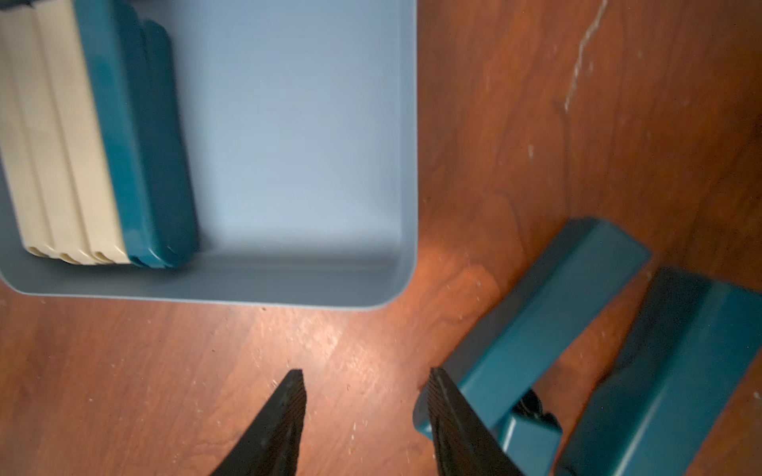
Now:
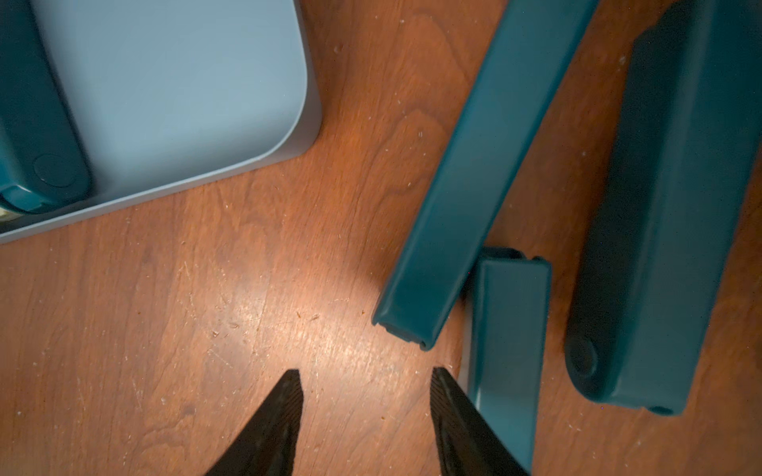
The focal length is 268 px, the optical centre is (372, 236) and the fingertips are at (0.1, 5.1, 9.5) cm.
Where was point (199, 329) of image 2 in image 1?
[262, 377]
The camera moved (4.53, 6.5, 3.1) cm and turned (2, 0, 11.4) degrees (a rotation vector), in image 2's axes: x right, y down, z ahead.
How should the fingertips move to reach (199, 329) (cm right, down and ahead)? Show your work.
Match in image 1: (262, 377)
Lens distortion: small
Corrected for the turn = (262, 377) rotated by (-2, 0, -11.4) degrees = (291, 409)
Shift in x = 291 - 199 = 92 px
Pixels from centre = 291 - 372 = -81 px
Depth = (focal length * move right - pixels from centre * move ahead) / shift = (268 * 4.53 - (-81) * 3.1) / 92 = (1214.04 - (-251.1)) / 92 = 1465.14 / 92 = 15.9 cm
Right of the camera ~ -10.3 cm
Down from the camera ~ 5.2 cm
From the fingertips = (right, down, depth) - fingertips = (-10.3, 5.2, 15.9) - (0.1, 5.1, 9.5) = (-10.4, 0.1, 6.4) cm
Between the fingers? no
